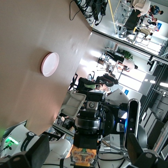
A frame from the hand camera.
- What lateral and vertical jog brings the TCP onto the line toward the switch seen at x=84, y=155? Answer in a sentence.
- In the plane normal to the approach direction, the tool must move to align with the switch seen at x=84, y=155 by 16 millimetres left and 82 millimetres down.
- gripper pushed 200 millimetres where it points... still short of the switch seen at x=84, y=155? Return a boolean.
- False
